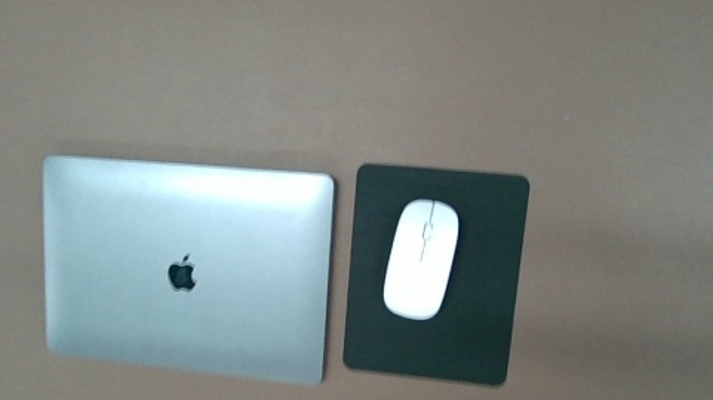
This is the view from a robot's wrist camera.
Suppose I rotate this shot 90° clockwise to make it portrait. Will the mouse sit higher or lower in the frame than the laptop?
Lower.
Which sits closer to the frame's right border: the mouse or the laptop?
The mouse.
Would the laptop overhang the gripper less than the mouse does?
No.
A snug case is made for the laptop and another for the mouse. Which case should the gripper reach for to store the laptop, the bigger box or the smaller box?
The bigger box.
